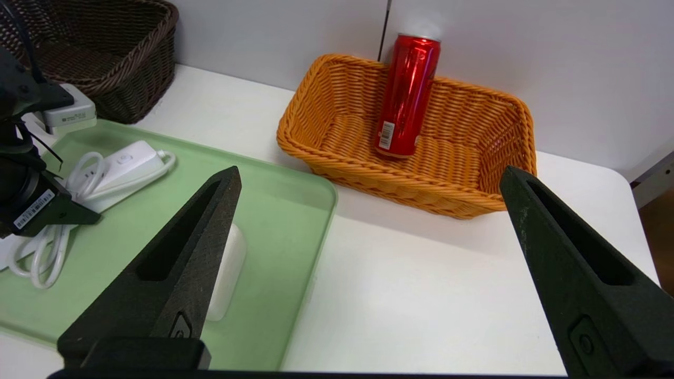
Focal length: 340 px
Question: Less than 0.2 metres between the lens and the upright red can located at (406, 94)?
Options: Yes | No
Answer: No

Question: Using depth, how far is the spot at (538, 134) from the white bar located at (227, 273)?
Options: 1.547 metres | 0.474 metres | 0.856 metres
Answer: 0.474 metres

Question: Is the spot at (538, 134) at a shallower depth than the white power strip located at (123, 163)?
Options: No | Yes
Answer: No

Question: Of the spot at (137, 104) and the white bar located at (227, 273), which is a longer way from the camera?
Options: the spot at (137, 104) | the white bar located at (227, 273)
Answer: the spot at (137, 104)

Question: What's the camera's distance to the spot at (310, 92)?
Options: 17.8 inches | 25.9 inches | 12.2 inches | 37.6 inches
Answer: 17.8 inches

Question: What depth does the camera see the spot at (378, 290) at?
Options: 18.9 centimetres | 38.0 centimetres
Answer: 38.0 centimetres

